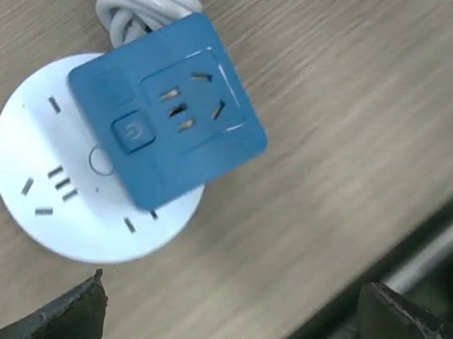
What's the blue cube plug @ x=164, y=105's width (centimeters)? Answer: 5.8 cm
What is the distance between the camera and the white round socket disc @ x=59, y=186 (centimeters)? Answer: 23.8 cm
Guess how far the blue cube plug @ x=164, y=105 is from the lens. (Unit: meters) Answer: 0.188 m
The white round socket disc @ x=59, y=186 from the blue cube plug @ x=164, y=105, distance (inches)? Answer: 3.2 in
